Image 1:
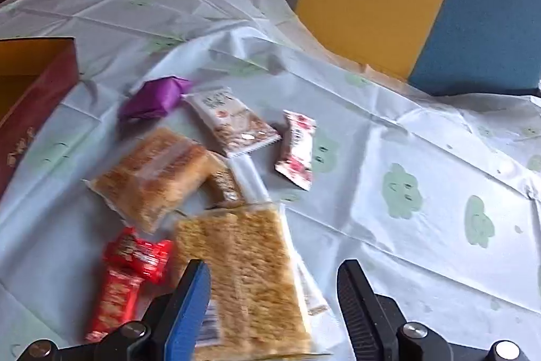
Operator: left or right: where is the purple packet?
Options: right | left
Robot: left
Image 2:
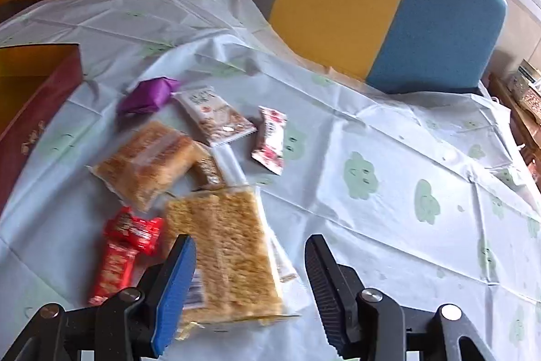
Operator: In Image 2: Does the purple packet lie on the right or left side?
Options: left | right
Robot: left
